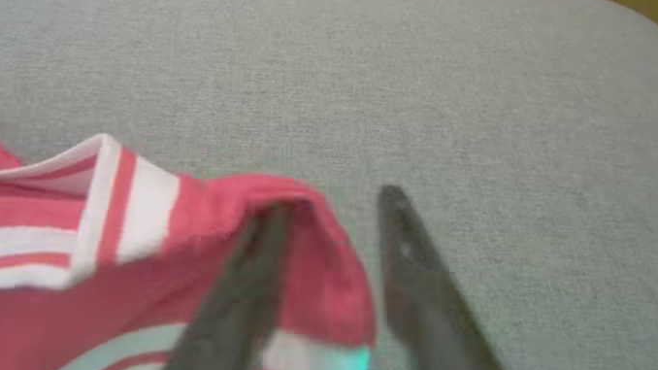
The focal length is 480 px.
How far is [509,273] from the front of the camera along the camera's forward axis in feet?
0.675

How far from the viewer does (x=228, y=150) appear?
0.736 ft

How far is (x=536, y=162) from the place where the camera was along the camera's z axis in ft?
0.790

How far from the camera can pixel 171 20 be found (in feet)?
0.926

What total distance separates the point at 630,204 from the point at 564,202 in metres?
0.035

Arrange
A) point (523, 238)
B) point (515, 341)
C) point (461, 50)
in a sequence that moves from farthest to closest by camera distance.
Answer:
point (461, 50)
point (523, 238)
point (515, 341)

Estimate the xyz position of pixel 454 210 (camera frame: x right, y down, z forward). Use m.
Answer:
(0.057, 0.011, 0.219)

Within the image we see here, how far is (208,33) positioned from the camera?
27.5 cm

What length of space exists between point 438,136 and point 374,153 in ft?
0.120

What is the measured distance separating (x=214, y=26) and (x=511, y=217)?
196 millimetres

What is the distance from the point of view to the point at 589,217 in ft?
0.742

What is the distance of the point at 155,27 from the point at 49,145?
0.099m

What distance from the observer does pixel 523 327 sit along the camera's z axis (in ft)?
0.637

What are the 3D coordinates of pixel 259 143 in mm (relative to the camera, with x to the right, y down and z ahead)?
(-33, -20, 228)

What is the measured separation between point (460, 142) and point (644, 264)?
0.324ft

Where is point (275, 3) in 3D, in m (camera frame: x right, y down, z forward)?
(-0.035, -0.117, 0.304)

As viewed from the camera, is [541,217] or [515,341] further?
[541,217]

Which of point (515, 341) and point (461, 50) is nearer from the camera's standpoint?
point (515, 341)

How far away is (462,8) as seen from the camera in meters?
0.319

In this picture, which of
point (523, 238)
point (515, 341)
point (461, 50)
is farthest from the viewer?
point (461, 50)

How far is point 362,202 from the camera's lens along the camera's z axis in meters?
0.216

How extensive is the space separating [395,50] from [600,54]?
0.444ft
